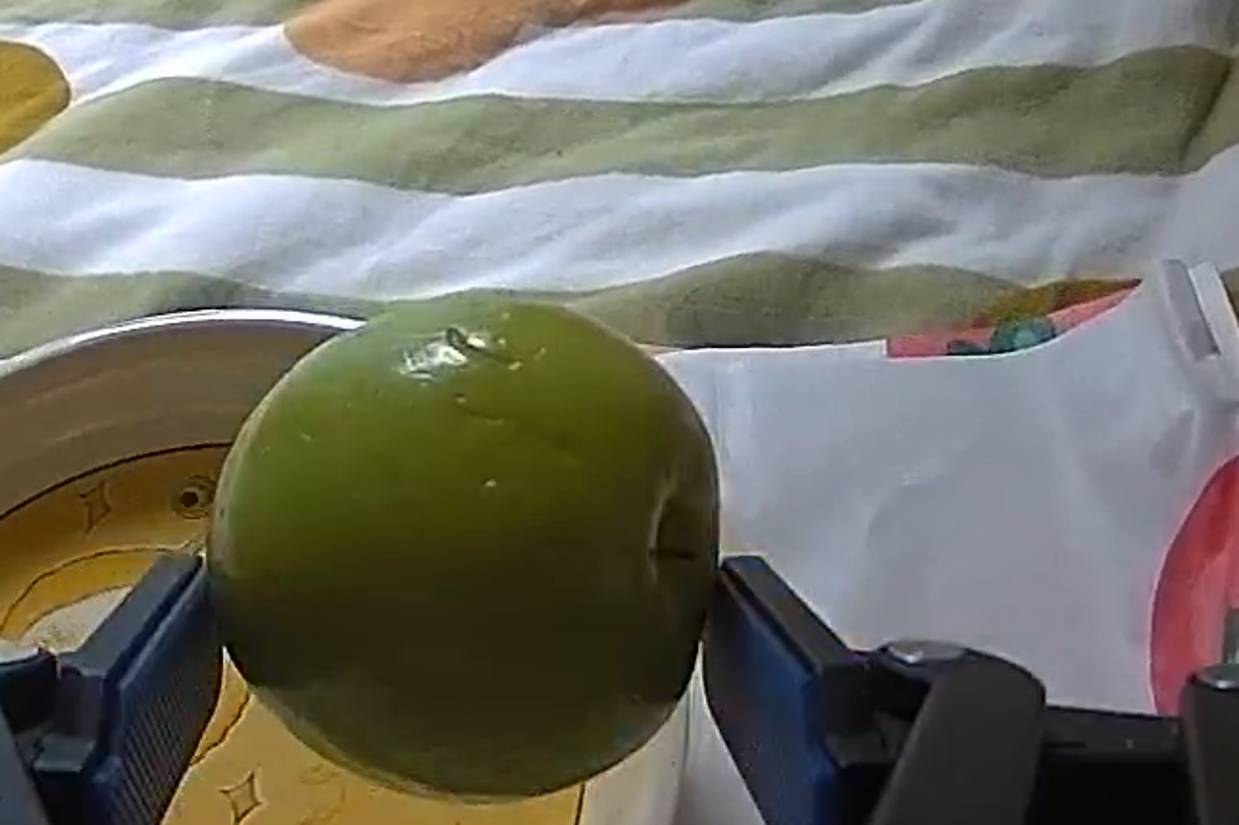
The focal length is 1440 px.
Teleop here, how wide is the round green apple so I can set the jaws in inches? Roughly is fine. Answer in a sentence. To fit around the round green apple, the fingers should spread 2 inches.
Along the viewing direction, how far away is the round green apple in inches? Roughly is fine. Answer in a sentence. The estimated depth of the round green apple from the camera is 5 inches.
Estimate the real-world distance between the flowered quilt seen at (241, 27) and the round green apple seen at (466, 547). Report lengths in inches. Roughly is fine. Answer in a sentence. A string stretched from the flowered quilt to the round green apple would measure 27 inches.
